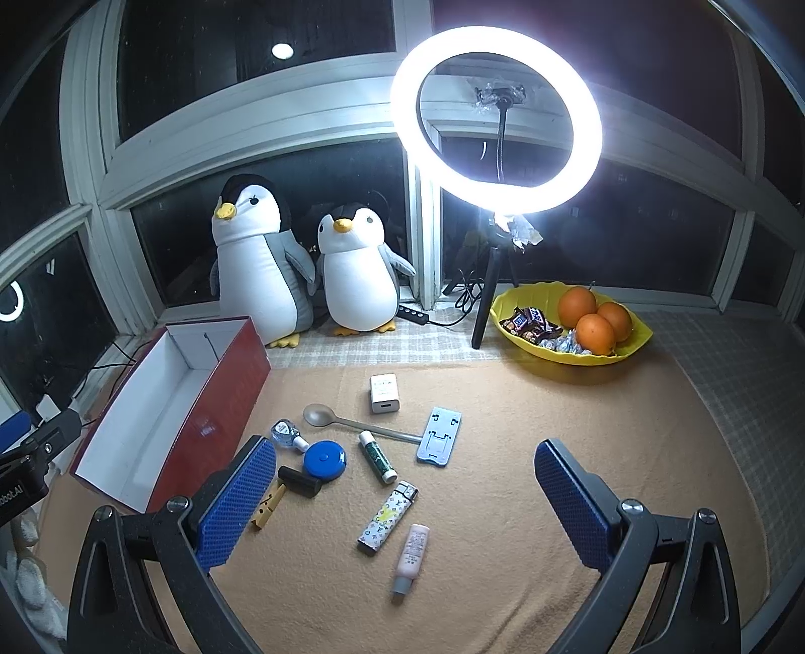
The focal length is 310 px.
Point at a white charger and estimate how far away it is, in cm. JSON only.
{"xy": [384, 396], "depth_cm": 39.3}
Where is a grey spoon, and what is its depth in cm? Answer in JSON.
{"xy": [317, 414], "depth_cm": 39.0}
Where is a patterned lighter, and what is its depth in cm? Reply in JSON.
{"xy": [403, 496], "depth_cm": 30.0}
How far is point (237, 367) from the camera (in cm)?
37.3
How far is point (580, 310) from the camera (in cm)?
46.9
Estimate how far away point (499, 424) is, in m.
0.373
